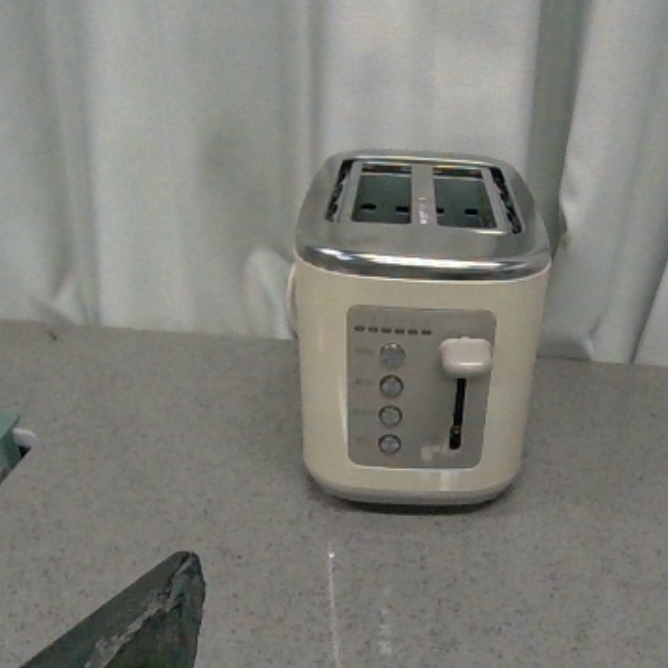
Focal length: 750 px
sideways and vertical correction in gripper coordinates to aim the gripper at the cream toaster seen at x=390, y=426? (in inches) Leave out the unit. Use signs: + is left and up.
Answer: [1.5, -6.1]
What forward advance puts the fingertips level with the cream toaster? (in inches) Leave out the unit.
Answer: 12.8
